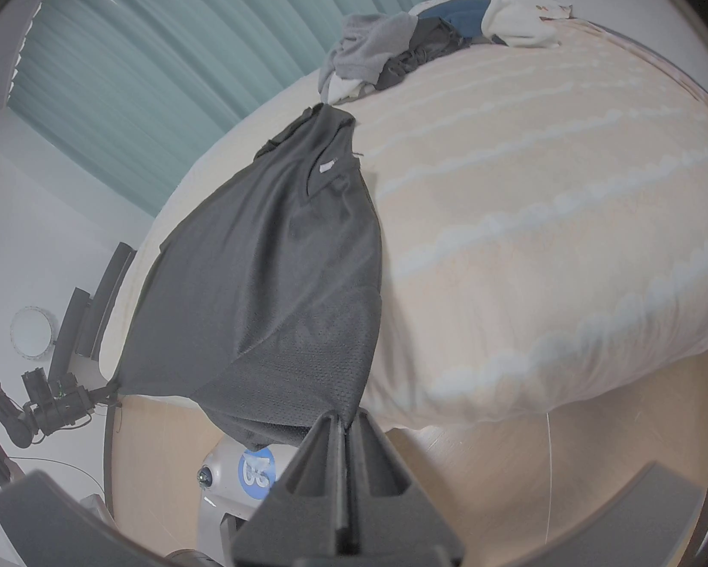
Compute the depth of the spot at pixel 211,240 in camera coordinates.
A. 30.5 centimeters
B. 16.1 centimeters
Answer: A.
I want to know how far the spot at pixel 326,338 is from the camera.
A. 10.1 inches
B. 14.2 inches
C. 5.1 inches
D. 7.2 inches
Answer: C.
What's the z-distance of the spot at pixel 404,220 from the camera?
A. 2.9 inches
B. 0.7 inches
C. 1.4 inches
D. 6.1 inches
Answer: D.
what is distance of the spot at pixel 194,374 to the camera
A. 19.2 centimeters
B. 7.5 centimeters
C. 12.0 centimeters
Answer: A.
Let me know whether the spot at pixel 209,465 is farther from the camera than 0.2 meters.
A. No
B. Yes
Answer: B.
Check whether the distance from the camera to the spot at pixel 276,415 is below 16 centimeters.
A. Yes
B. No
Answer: A.
